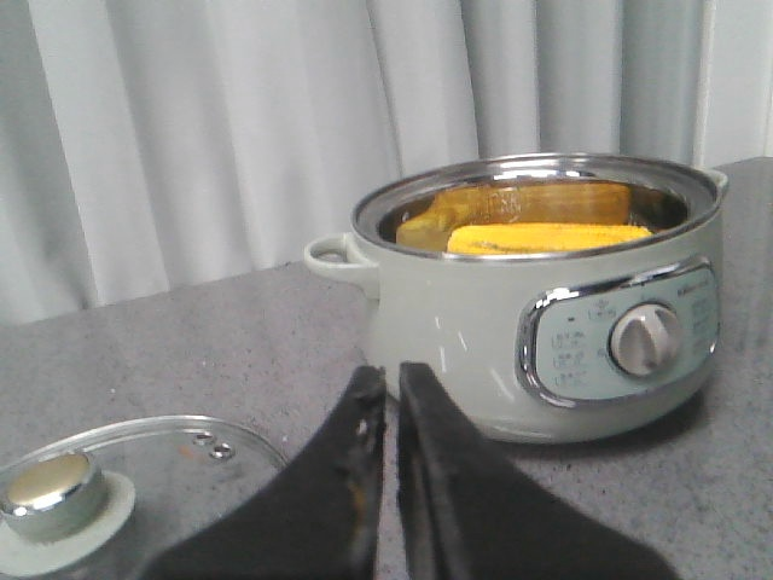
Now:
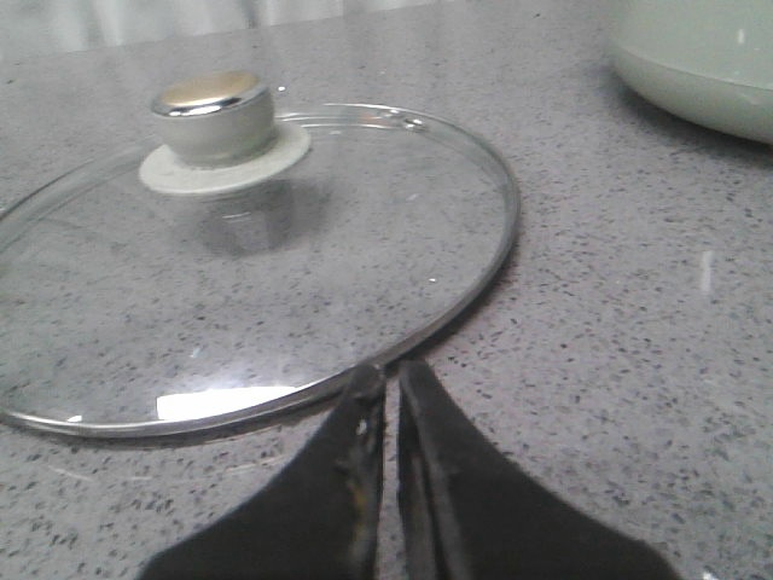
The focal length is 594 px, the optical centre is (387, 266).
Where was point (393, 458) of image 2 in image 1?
moved
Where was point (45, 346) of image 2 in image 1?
out of view
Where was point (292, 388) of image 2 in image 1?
out of view
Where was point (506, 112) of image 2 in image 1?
[301, 405]
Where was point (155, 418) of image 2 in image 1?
out of view
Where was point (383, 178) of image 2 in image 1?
[202, 493]
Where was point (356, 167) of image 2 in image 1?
[179, 483]
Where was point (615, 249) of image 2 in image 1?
hidden
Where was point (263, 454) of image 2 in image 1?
out of view
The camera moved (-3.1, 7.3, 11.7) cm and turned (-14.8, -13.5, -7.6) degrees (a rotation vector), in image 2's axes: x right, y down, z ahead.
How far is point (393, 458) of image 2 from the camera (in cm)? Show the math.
Same point in image 1: it moved, so can't triangulate
Estimated depth ≈ 10.9 cm
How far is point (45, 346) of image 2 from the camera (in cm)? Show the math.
Same point in image 1: out of view, so can't triangulate
Estimated depth ≈ 21.9 cm
